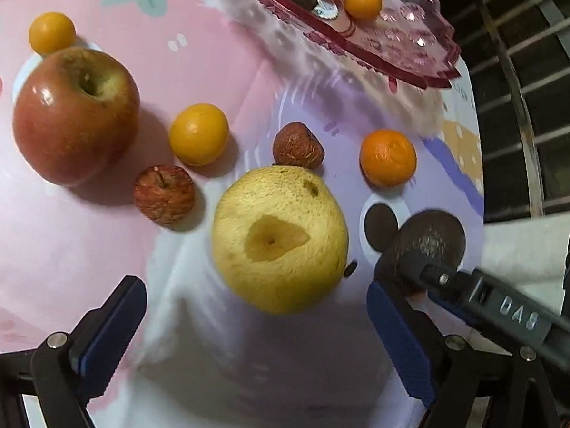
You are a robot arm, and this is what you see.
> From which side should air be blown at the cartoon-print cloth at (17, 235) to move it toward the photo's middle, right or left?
Left.
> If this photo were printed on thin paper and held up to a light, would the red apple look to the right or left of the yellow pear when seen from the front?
Left.
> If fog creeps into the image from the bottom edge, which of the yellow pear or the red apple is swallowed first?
The yellow pear.
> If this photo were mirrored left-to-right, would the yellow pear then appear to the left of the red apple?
Yes.
